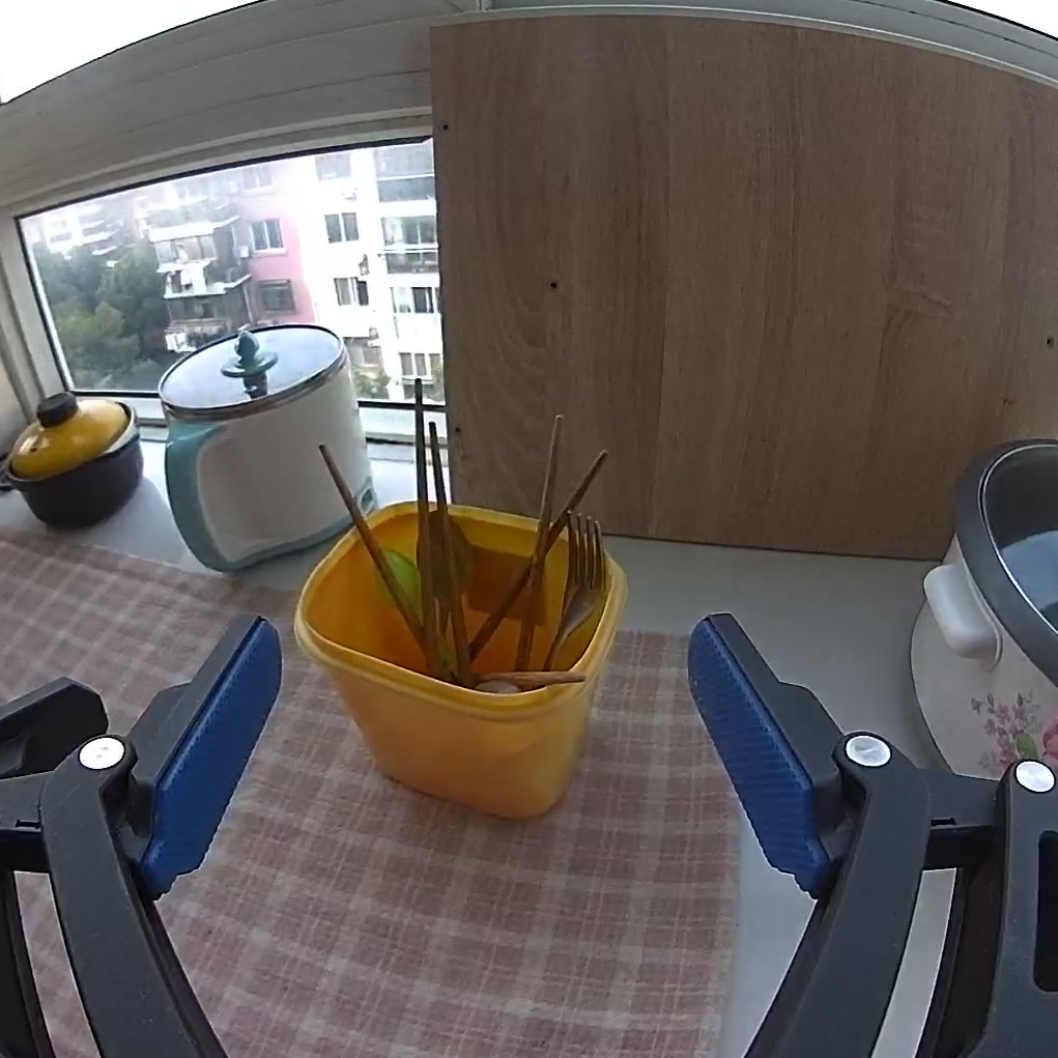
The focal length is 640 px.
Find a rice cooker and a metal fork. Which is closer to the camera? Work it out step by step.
Rice cooker: pixel (252, 405), depth ≈ 45.4 cm
Metal fork: pixel (587, 560), depth ≈ 30.9 cm
Compare the depths: 30.9 < 45.4
Closer to the camera: metal fork
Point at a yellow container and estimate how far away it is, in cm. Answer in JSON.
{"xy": [488, 751], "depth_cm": 26.4}
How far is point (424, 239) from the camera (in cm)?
59.0
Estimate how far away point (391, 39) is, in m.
0.425
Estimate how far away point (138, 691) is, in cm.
40.2
